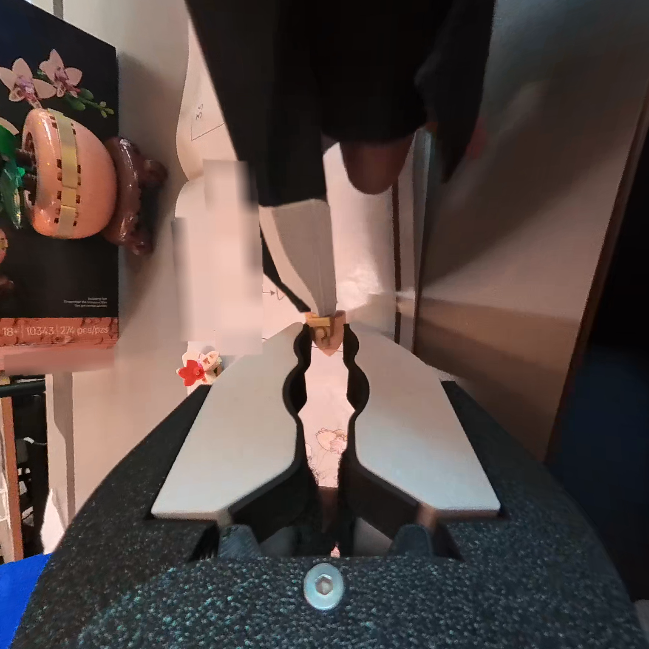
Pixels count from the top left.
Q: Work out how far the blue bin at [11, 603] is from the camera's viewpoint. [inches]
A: It's about 13.4 in away.
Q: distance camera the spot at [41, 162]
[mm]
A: 219 mm, roughly.
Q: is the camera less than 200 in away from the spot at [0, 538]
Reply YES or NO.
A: YES
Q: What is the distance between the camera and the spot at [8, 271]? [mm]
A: Depth: 282 mm.
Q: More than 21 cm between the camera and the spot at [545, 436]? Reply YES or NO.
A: NO
